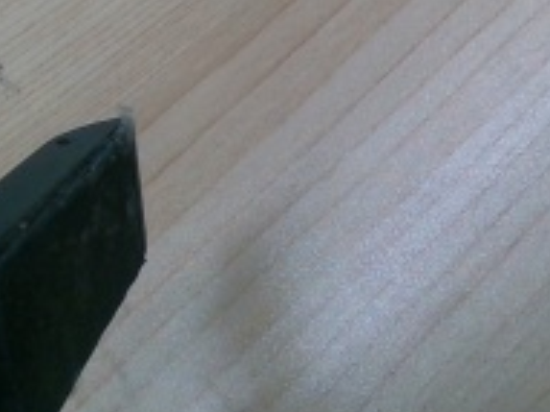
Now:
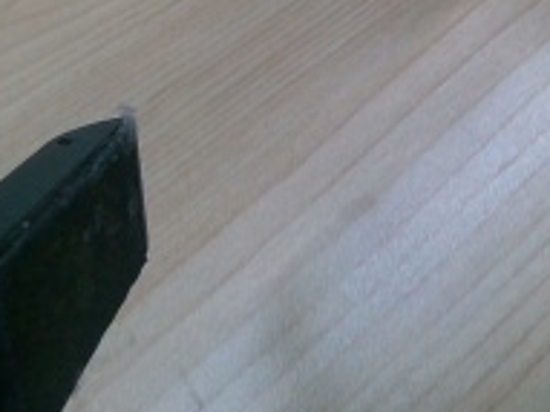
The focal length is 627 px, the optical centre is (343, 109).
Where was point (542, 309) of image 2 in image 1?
[522, 184]
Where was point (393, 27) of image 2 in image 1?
out of view
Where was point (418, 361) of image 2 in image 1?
[378, 249]
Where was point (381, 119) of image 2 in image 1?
out of view
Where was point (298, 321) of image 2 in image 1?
[239, 213]
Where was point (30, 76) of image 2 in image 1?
out of view
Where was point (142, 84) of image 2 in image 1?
out of view
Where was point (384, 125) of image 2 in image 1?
out of view
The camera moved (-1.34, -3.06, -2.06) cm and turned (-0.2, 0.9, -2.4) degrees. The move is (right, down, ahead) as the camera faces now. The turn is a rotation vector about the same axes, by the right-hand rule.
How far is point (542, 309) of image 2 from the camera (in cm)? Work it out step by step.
Same point in image 1: (522, 184)
Lens distortion: small
Without the rotation = (522, 184) rotated by (0.2, -0.9, 2.4) degrees = (508, 189)
Disparity in y = 189 - 309 = -120 px
Pixels from centre = 189 - 109 = 80 px
Depth = (focal length * move down - pixels from centre * move ahead) / disparity = (627 * (-3.06) - 80 * (-2.06)) / (-120) = (-1918.62 - (-164.8)) / (-120) = -1753.82 / (-120) = 14.6 cm
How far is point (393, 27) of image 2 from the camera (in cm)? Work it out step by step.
Same point in image 1: out of view, so can't triangulate
Estimated depth ~ 18.0 cm
